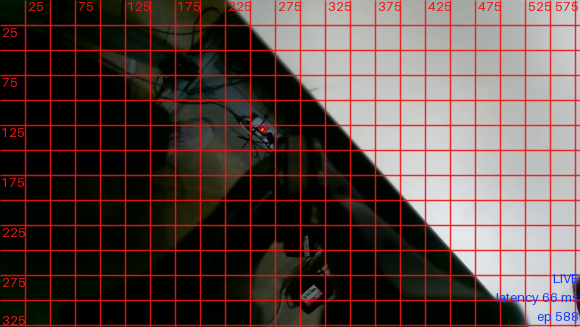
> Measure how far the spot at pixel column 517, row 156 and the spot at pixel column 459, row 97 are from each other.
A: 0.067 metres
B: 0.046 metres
B
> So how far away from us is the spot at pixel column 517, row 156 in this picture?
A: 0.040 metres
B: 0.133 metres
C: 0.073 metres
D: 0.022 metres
B
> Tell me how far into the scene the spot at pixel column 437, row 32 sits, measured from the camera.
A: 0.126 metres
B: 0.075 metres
A
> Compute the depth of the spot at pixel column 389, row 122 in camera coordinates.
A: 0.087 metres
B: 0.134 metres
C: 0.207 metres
B
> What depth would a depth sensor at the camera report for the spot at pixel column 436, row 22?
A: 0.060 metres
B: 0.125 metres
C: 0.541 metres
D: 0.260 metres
B
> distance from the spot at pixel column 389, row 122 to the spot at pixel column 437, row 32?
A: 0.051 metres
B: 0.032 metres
A
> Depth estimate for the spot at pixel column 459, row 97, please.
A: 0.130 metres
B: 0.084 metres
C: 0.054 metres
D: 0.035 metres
A
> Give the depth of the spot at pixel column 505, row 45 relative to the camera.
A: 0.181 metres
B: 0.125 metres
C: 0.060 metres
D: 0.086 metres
B
